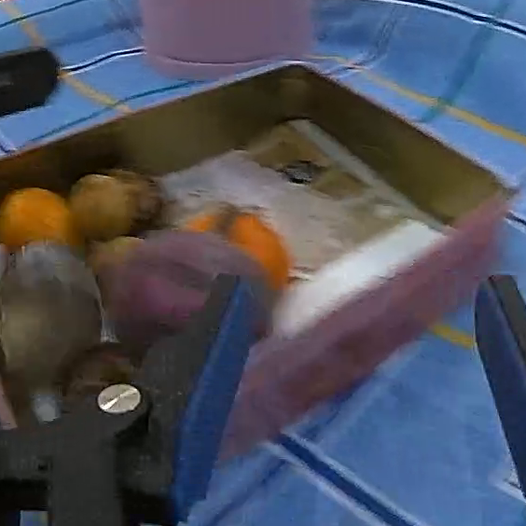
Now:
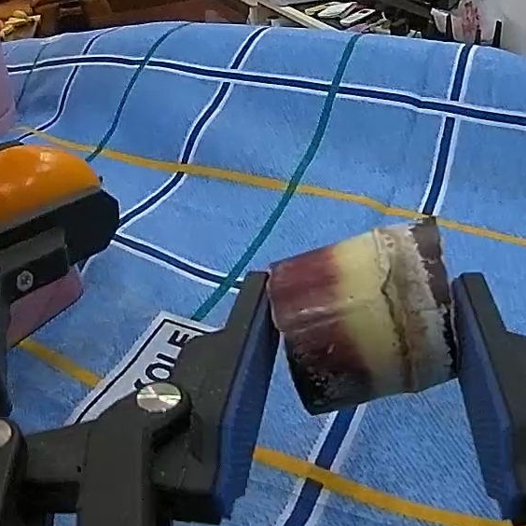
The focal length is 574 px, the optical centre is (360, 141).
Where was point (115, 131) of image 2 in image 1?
[463, 90]
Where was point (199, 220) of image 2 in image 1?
out of view
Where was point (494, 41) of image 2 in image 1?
out of view
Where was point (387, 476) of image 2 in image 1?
out of view
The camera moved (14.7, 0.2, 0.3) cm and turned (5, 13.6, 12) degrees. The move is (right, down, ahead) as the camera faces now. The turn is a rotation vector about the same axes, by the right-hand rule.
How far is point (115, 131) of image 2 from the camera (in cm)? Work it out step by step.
In image 1: (463, 90)
Lens distortion: too large to triangulate
Depth ≈ 38.5 cm
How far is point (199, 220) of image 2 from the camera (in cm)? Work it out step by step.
In image 1: out of view, so can't triangulate
Depth ≈ 30.4 cm
